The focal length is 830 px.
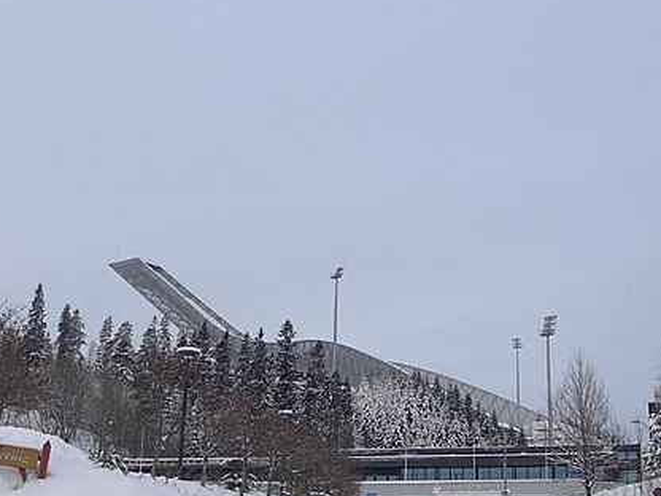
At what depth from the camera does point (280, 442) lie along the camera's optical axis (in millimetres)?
30368

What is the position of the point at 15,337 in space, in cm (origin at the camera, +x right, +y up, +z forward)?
(-1079, -317, 3025)

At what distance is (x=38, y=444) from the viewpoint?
1964 centimetres

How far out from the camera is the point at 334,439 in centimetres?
5622

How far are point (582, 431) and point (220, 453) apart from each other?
73.7ft

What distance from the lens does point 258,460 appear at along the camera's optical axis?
121ft

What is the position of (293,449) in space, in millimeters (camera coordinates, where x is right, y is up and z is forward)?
(-1294, -7348, 30266)

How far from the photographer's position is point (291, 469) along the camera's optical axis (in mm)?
29863

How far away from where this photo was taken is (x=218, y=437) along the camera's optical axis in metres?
31.3

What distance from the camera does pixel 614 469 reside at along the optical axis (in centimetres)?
5843

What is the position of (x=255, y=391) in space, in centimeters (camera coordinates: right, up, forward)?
(-573, -1133, 6564)

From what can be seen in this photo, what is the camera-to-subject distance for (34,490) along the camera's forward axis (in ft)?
48.9

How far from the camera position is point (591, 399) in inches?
1883
